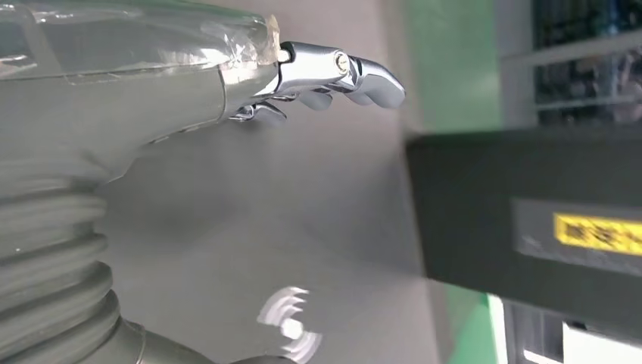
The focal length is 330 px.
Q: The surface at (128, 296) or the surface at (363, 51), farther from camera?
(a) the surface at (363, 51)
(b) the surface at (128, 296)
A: a
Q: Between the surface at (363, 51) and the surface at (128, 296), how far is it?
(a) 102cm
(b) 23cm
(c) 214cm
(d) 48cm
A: b
